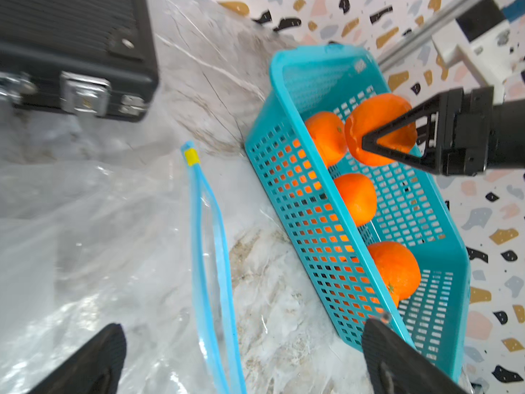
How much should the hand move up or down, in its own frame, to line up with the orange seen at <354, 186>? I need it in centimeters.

down by 4.2 centimetres

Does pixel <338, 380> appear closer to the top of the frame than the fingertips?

no

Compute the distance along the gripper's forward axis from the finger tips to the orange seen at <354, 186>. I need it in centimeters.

22.4 centimetres

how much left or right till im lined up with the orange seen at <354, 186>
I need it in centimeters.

right by 14.4 centimetres

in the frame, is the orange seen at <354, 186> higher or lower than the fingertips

higher

